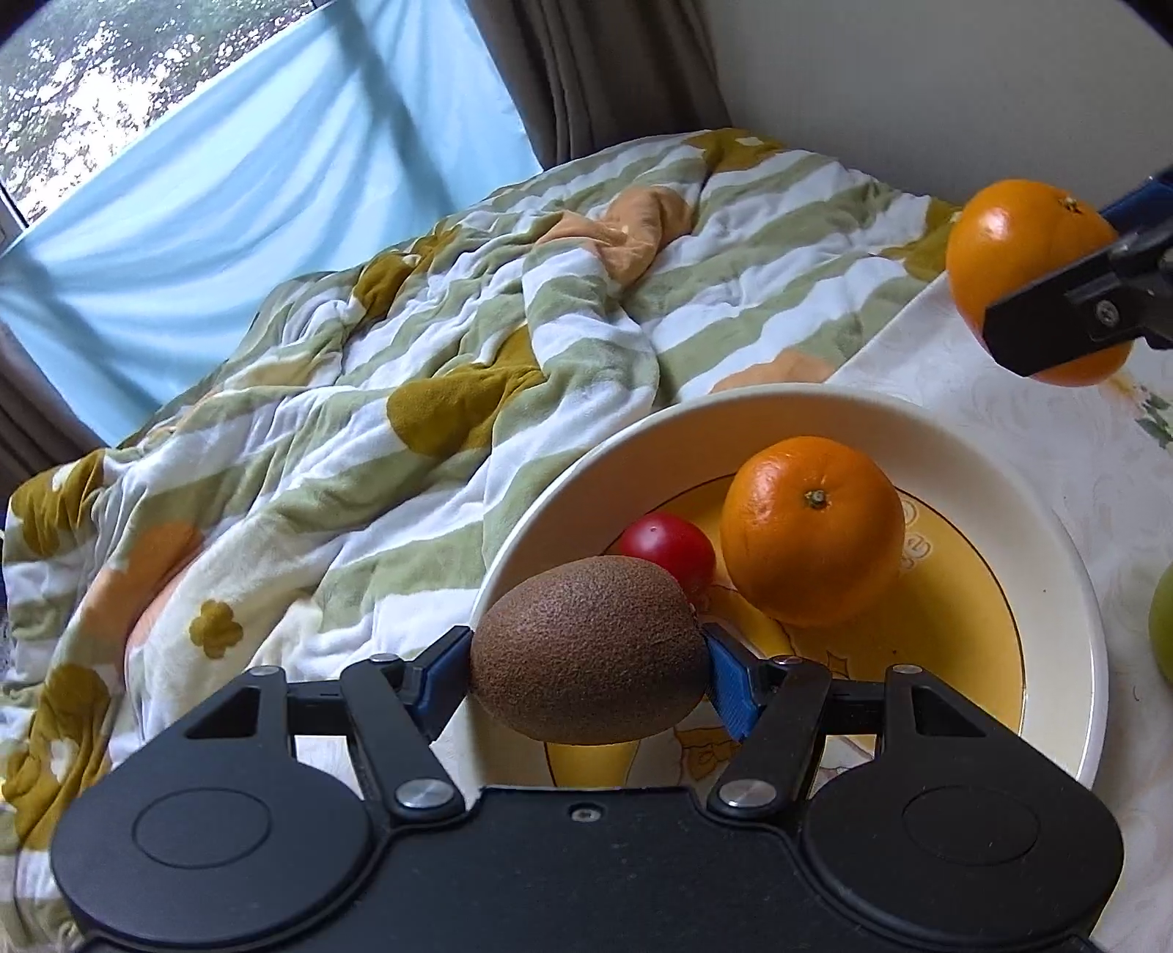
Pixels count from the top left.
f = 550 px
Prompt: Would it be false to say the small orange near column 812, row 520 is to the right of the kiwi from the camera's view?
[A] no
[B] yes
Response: A

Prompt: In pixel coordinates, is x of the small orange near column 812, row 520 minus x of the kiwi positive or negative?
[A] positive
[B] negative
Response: A

